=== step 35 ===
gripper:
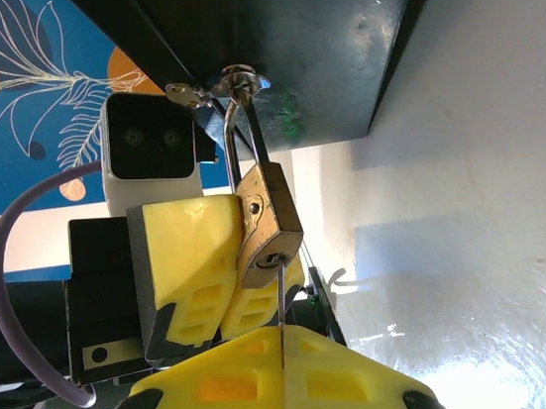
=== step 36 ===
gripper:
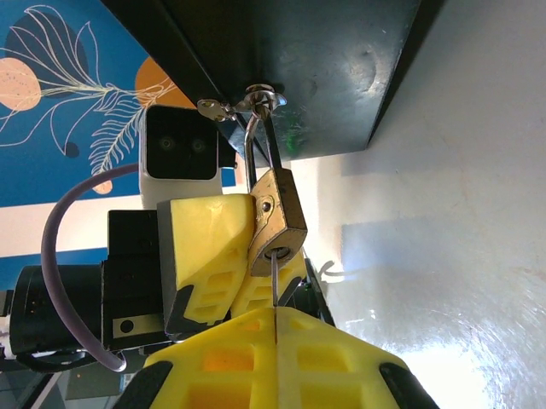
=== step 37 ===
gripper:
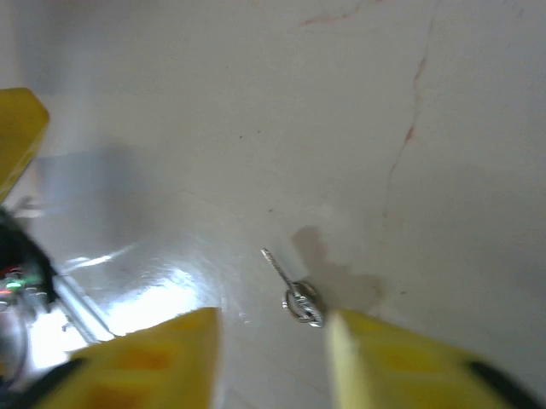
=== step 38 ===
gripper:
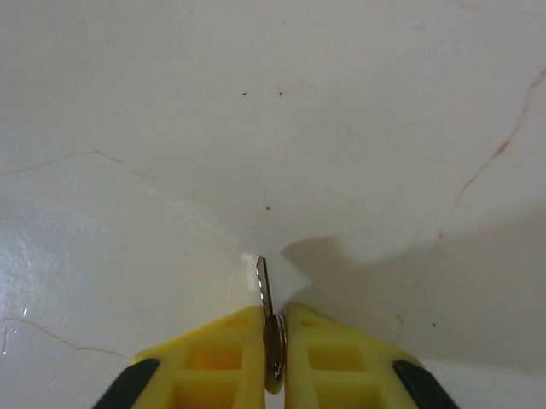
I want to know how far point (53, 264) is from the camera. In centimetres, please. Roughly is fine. about 11 centimeters
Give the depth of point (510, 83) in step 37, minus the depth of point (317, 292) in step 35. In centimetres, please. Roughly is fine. -47 centimeters
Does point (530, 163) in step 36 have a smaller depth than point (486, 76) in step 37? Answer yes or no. no
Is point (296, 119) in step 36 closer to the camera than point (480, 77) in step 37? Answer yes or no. no
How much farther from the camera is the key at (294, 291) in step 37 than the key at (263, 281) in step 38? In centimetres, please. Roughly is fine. 3 centimeters
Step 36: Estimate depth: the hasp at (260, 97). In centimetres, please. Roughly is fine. about 14 centimeters
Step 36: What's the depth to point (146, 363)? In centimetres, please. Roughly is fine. about 6 centimeters
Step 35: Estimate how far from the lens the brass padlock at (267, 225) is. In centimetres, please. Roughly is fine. about 11 centimeters
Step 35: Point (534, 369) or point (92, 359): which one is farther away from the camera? point (92, 359)
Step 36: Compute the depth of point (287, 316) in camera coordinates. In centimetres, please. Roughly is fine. about 8 centimeters
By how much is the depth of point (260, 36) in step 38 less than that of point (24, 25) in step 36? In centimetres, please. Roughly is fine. 58 centimeters
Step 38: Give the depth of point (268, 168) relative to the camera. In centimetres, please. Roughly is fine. about 8 centimeters
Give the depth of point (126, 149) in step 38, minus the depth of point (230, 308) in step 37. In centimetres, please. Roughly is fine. -6 centimeters
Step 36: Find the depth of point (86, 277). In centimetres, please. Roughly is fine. about 22 centimeters
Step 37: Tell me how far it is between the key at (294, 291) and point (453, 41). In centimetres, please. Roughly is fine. about 9 centimeters
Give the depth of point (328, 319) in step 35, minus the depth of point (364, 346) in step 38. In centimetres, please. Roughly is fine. 41 centimeters
